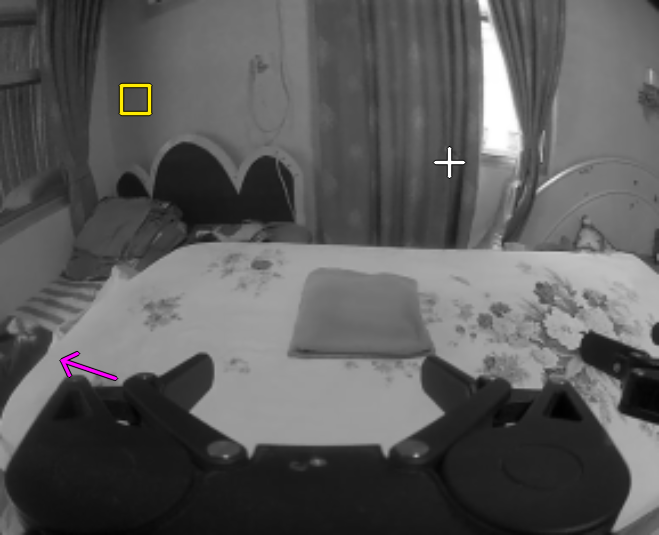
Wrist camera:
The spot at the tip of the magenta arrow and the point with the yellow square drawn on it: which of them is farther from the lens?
The point with the yellow square drawn on it.
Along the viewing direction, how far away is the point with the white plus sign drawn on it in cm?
148.0 centimeters.
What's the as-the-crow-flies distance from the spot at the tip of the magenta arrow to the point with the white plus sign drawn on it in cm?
170.5 centimeters.
